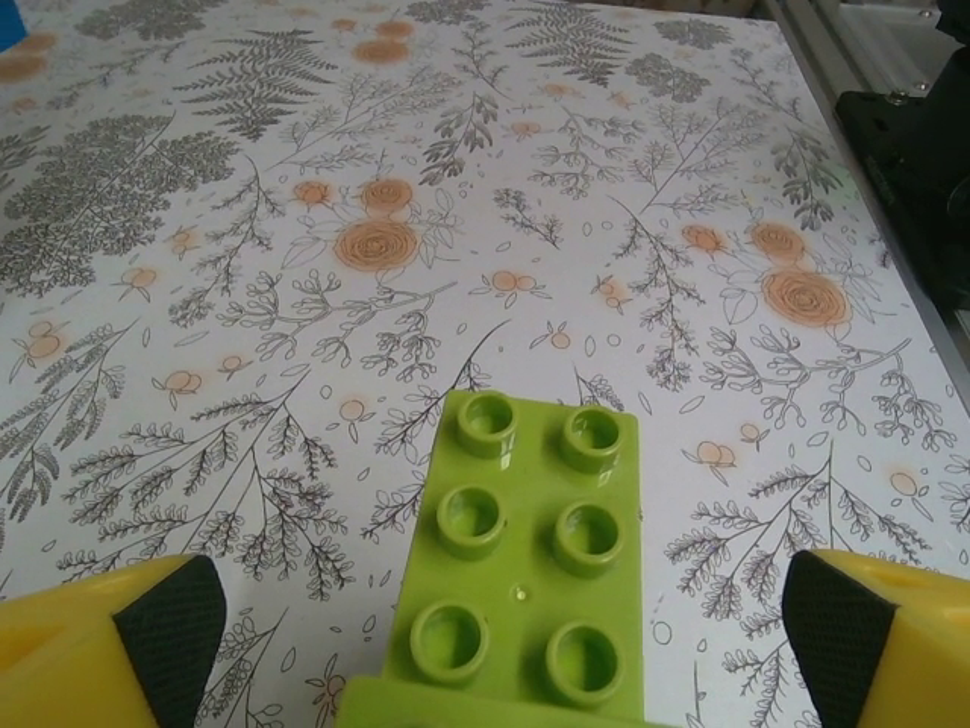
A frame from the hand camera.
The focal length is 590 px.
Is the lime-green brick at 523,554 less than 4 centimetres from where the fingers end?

yep

